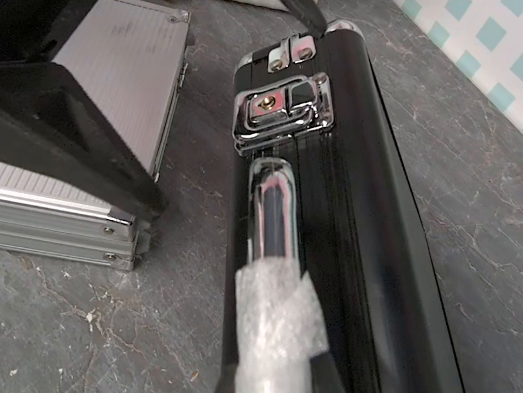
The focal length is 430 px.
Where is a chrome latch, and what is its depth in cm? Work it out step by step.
Pixel: (288, 110)
Endpoints: (234, 125), (330, 97)
Size in pixels = sqrt((330 - 234)^2 + (125 - 97)^2) = 100 px
Physical size: about 4.0 cm
Depth = focal length * physical size / size in pixels = 430 * 4.0 / 100 = 17.2 cm
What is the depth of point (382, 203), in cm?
13.2
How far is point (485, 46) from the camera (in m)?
0.560
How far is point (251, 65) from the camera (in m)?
0.201
